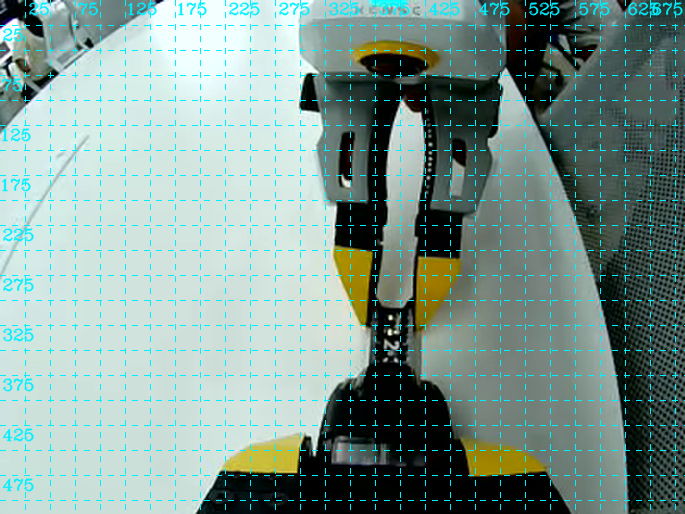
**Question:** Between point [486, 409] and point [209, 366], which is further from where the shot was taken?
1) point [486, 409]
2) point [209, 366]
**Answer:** 2

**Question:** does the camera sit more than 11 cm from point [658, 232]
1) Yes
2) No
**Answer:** 1

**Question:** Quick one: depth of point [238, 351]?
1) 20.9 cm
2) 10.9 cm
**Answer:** 1

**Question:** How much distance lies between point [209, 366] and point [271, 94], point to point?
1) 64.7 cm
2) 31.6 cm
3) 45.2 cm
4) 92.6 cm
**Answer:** 2

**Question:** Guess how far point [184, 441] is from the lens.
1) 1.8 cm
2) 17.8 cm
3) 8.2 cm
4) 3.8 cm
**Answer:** 2

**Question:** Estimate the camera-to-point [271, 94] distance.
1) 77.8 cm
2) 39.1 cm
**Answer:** 2

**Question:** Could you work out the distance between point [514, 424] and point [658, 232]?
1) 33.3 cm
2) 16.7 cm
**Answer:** 2

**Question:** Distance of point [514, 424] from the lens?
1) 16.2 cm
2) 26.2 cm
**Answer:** 1

